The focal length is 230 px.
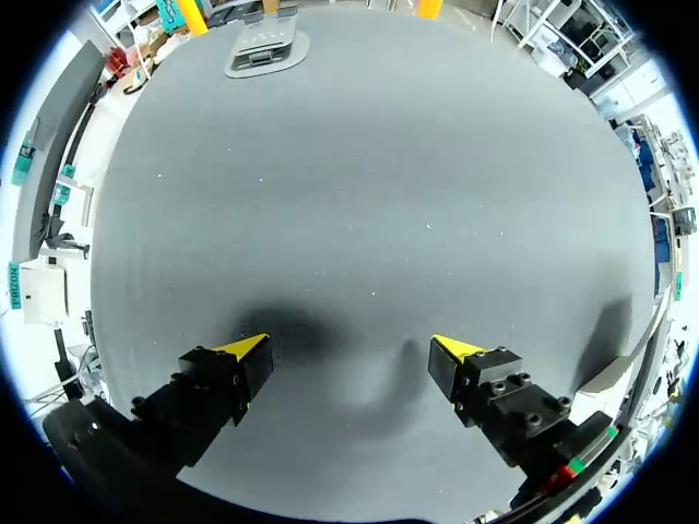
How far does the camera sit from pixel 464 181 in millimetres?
143

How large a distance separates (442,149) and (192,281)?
0.194m

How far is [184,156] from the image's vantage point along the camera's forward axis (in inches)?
5.16

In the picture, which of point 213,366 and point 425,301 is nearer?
point 213,366

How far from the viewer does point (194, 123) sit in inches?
5.27

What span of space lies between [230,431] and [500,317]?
0.708 ft

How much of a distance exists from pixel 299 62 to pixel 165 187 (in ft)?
0.498

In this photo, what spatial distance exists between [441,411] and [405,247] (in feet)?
0.393

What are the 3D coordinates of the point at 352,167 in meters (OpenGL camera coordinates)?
(0.000, 0.056, -0.138)

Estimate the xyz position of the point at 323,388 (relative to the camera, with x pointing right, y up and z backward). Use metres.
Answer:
(-0.017, -0.081, -0.125)

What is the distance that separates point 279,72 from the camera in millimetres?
142

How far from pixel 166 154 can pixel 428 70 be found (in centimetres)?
24.0

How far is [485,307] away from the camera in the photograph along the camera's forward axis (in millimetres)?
136

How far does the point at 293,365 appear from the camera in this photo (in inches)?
4.95

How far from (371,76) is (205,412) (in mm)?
225

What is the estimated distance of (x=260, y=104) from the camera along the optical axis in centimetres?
13.8

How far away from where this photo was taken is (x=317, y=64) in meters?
0.144

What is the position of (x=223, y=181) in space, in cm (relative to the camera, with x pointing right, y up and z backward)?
(-8.6, 5.0, -13.2)

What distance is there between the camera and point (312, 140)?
138 millimetres
